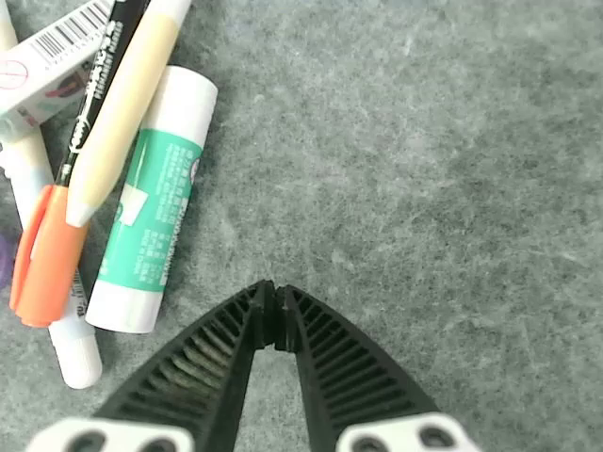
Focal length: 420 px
| longest side of the glue stick | 8.0 cm |
| the glue stick depth (from camera) | 12.6 cm |
